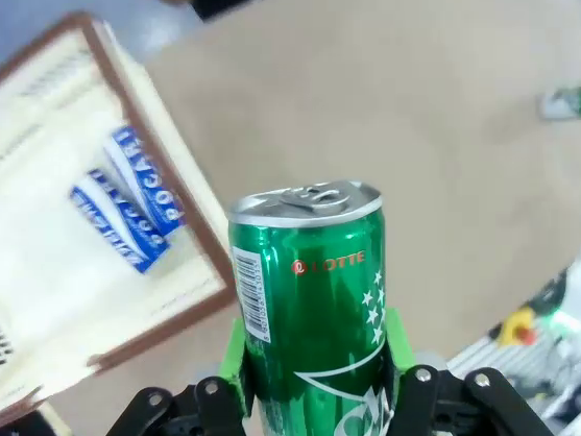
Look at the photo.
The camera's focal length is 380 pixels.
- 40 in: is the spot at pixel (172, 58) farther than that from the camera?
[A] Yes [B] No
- B
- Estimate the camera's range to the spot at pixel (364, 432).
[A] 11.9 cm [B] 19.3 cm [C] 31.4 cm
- A
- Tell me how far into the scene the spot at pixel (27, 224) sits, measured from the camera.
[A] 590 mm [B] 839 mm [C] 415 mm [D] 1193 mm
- C
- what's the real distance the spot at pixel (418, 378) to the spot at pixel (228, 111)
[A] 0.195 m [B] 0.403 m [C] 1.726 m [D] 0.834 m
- B
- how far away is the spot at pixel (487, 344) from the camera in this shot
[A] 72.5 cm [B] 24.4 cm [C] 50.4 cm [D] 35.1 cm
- A
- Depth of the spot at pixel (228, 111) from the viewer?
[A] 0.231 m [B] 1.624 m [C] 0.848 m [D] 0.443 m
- D
